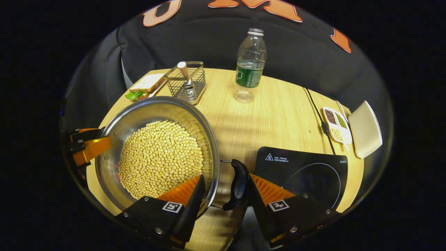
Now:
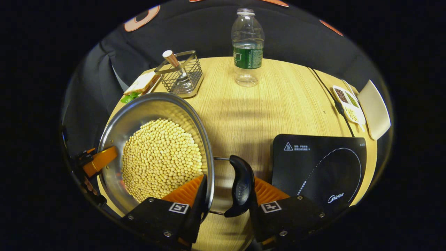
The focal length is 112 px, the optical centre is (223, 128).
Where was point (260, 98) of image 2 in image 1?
[253, 114]
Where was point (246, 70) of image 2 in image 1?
[244, 87]
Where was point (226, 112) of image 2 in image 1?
[221, 123]
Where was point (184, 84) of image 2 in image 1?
[187, 93]
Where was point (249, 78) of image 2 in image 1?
[246, 95]
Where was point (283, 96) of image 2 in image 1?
[273, 114]
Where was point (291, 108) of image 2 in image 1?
[279, 125]
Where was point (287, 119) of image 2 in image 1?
[274, 134]
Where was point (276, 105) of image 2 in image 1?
[265, 122]
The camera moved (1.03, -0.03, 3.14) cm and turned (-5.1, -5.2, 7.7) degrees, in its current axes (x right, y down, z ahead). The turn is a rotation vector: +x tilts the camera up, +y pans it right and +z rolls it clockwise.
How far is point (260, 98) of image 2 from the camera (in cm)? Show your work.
In image 1: (253, 114)
Lens distortion: too large to triangulate
Depth by eye ~ 23.7 cm
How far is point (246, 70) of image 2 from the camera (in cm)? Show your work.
In image 1: (244, 87)
Lens distortion: too large to triangulate
Depth by eye ~ 21.3 cm
